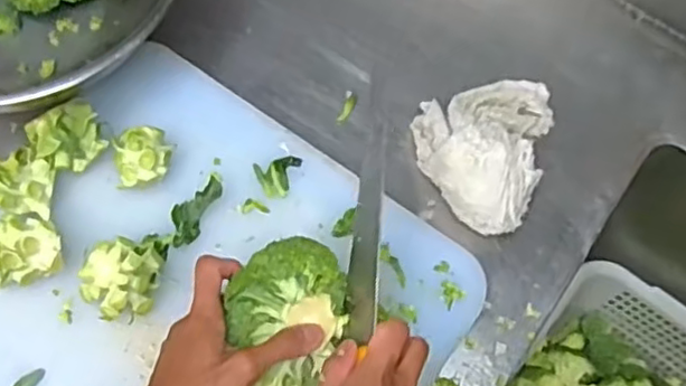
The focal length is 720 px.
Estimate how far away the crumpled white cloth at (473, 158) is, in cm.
64.2
